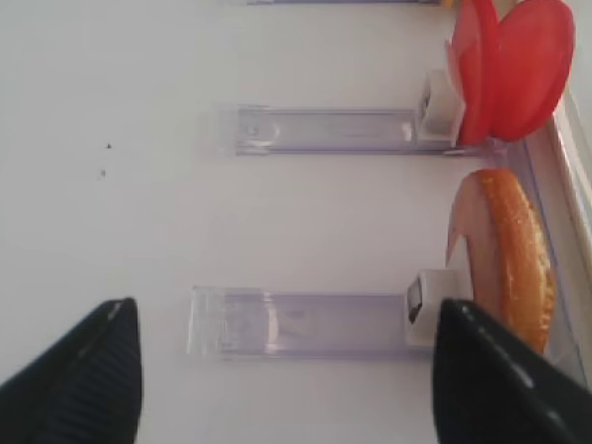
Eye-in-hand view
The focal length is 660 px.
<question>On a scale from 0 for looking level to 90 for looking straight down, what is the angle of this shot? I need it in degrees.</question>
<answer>approx. 59 degrees</answer>
